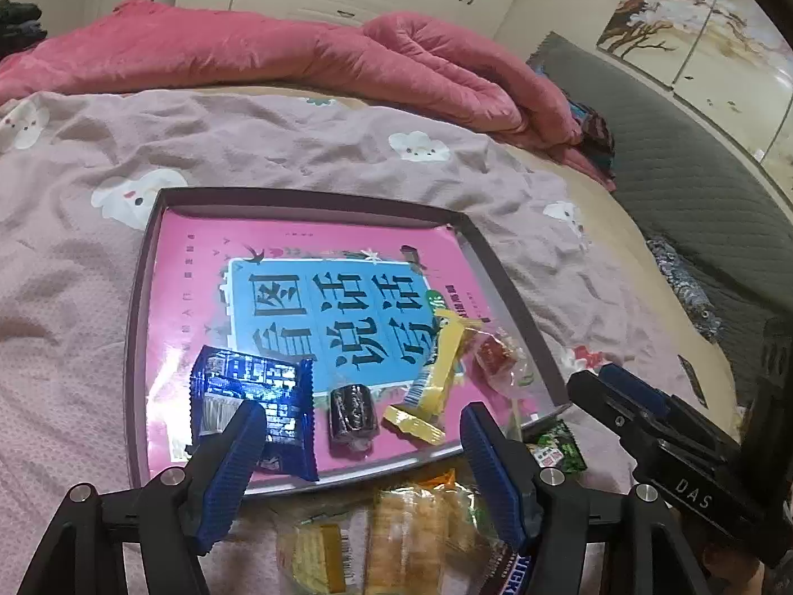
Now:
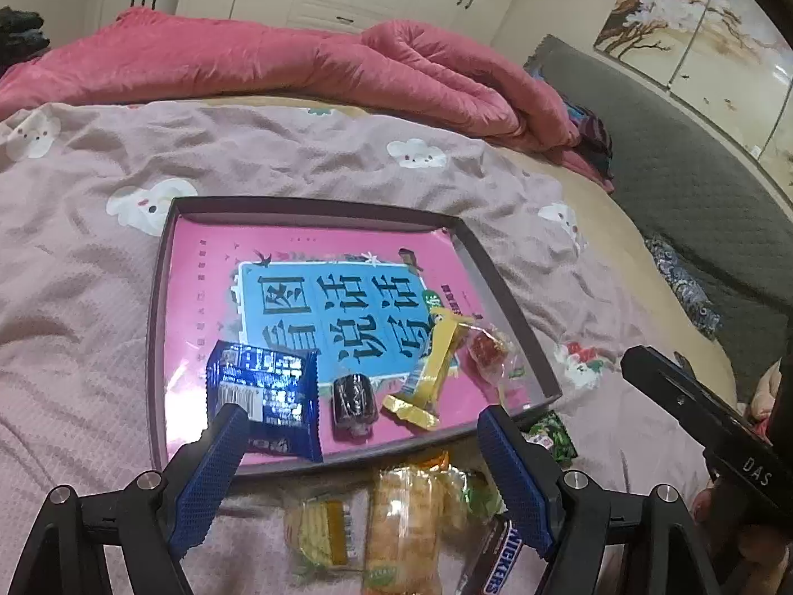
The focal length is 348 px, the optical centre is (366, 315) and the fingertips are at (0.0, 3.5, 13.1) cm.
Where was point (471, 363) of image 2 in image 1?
[478, 370]
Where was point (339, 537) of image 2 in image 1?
[337, 563]
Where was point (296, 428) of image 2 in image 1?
[289, 445]
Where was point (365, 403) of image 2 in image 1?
[365, 418]
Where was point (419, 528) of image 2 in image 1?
[423, 553]
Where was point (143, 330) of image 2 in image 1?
[124, 332]
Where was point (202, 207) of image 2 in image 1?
[191, 199]
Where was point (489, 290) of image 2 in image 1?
[495, 291]
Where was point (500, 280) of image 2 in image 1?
[508, 281]
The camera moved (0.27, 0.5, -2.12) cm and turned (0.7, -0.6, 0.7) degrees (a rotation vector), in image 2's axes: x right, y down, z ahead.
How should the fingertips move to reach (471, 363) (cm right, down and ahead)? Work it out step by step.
Same point in image 1: (478, 370)
Lens distortion: small
Without the rotation = (478, 370) rotated by (-0.7, 0.6, -0.7) degrees = (483, 373)
Disparity in x = 483 - 471 = 12 px
Pixels from centre = 483 - 366 = 117 px
Depth = (focal length * move right - pixels from centre * move ahead) / disparity = (348 * 0.27 - 117 * (-2.12)) / 12 = (93.96 - (-248.04)) / 12 = 342 / 12 = 28.5 cm
Right of the camera ≈ 9.0 cm
Down from the camera ≈ 4.0 cm
From the fingertips = (right, down, depth) - fingertips = (9.0, 4.0, 28.5) - (0.0, 3.5, 13.1) = (9.0, 0.5, 15.4) cm
Between the fingers? no
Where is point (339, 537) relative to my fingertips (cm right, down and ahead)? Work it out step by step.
Same point in image 1: (337, 563)
Lens distortion: too large to triangulate
Depth ≈ 15.6 cm
Right of the camera ≈ -1.4 cm
Down from the camera ≈ 11.6 cm
From the fingertips = (right, down, depth) - fingertips = (-1.4, 11.6, 15.6) - (0.0, 3.5, 13.1) = (-1.4, 8.1, 2.5) cm
Between the fingers? no
